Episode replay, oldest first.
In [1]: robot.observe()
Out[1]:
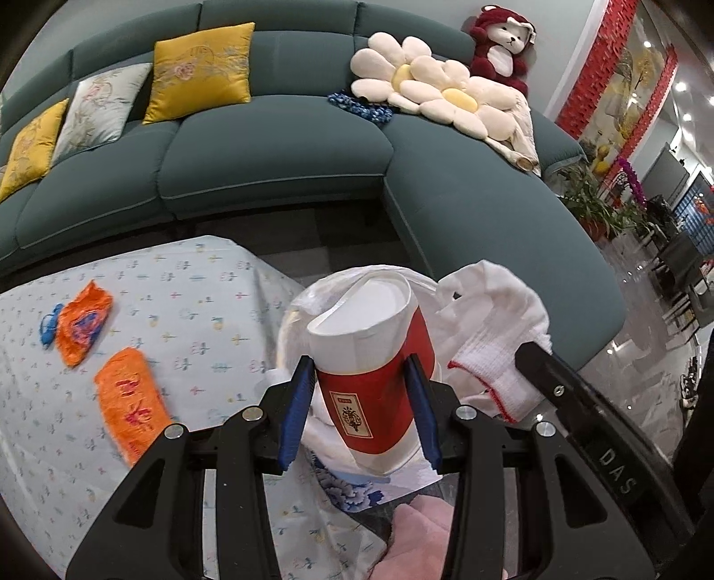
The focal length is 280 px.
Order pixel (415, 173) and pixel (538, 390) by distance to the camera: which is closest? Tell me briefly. Pixel (538, 390), by the look of it.
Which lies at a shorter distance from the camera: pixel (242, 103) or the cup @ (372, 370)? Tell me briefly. The cup @ (372, 370) is nearer.
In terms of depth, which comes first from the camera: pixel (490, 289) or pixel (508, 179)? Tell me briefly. Pixel (490, 289) is the nearer one.
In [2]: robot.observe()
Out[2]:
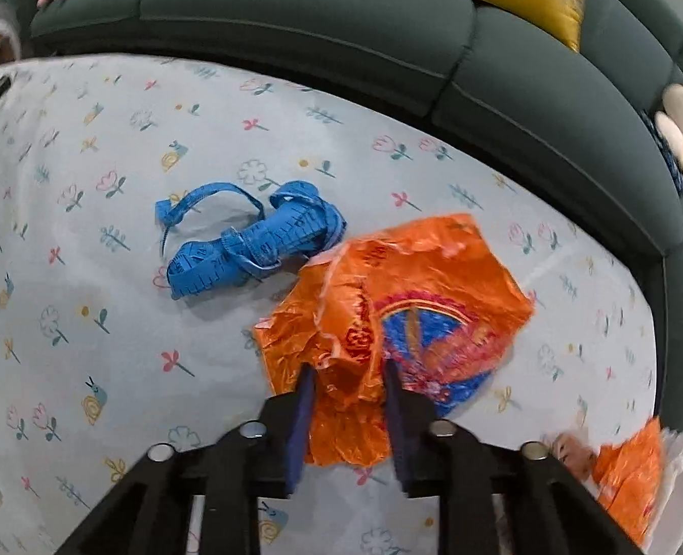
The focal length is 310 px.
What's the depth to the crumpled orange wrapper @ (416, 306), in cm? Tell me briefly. 12.7 cm, roughly.
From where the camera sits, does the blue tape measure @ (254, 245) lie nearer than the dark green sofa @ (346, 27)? yes
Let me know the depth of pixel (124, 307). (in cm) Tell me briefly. 12.0 cm.
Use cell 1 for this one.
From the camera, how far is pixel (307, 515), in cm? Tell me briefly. Pixel (307, 515) sits about 20.7 cm away.
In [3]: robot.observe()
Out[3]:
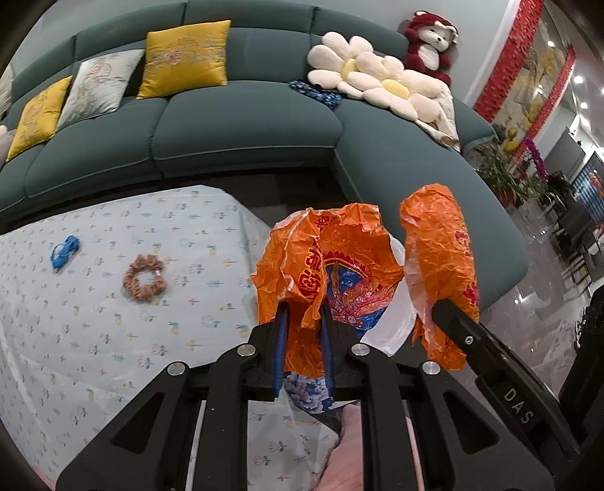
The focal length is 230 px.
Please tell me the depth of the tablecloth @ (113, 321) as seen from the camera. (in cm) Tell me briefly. The depth is 24.2 cm.
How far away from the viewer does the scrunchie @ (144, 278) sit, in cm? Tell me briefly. It's roughly 29.3 cm from the lens.
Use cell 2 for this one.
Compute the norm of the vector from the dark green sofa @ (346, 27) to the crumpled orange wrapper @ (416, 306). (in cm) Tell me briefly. The distance is about 51.1 cm.
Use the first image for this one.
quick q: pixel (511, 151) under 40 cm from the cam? no
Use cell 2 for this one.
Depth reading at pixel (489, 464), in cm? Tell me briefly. The camera is 6.0 cm from pixel (489, 464).
